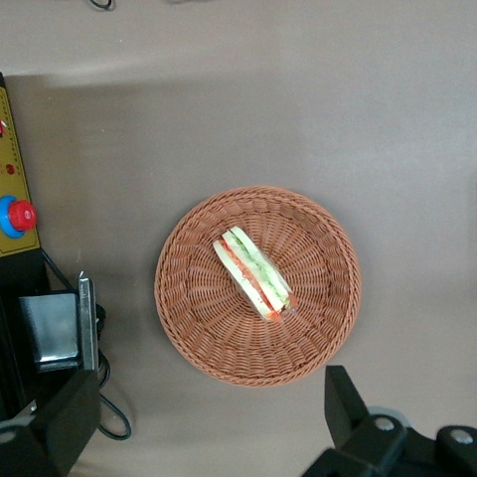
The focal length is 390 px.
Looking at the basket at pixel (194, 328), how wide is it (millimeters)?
approximately 292 millimeters
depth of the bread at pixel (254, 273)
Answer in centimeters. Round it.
approximately 51 centimeters
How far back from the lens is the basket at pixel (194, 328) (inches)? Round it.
approximately 23 inches
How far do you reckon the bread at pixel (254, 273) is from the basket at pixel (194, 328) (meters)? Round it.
approximately 0.15 meters
